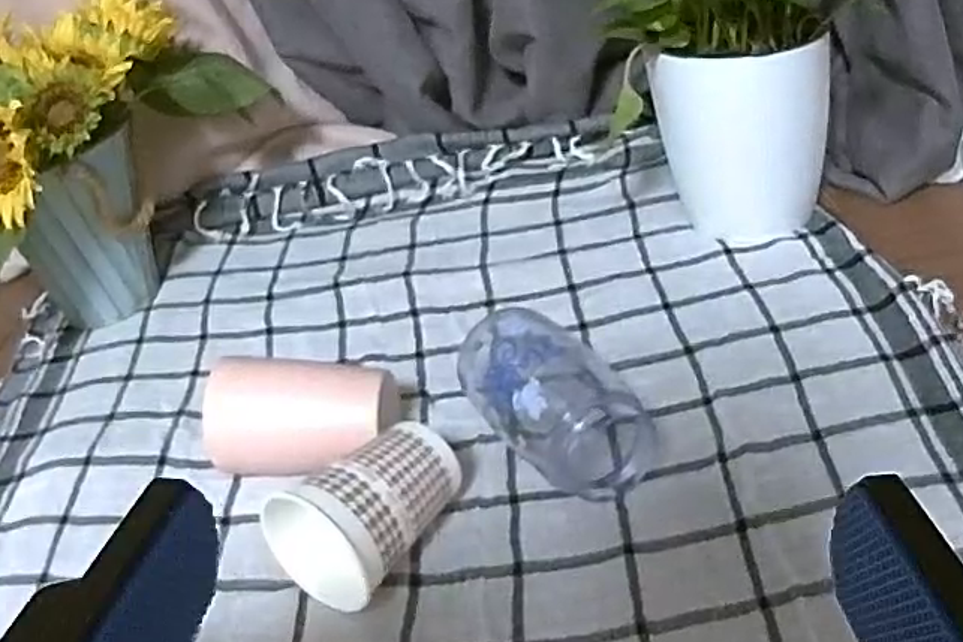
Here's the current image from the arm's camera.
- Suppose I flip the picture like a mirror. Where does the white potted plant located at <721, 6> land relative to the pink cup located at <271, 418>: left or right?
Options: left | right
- left
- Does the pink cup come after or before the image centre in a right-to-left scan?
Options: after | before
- after
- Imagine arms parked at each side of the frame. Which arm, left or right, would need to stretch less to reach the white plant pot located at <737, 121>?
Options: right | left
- right
